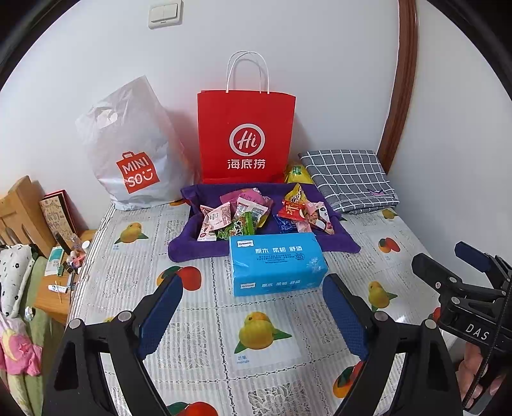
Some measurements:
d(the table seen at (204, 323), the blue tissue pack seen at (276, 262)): 14.7 centimeters
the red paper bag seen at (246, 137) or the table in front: the table
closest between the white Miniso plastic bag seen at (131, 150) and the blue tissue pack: the blue tissue pack
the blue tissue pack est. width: 9.9 centimeters
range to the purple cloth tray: 34.3 centimeters
